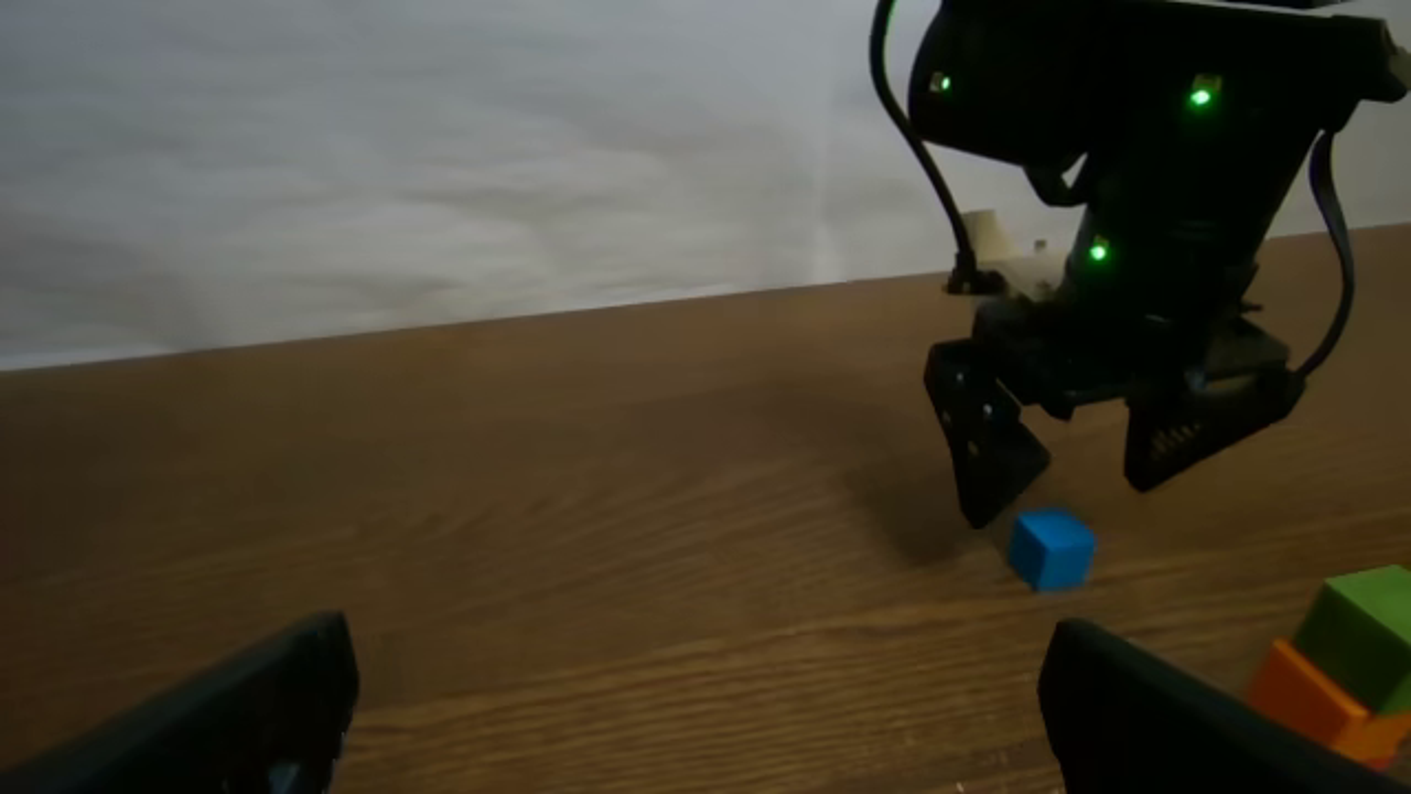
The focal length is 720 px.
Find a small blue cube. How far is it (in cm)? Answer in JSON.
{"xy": [1050, 550], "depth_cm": 32.5}
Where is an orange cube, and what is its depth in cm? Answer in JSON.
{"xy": [1306, 695], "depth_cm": 22.4}
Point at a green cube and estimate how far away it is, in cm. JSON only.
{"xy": [1374, 629], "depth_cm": 20.5}
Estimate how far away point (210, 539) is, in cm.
38.3
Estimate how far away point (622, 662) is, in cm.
30.6
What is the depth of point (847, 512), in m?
0.389
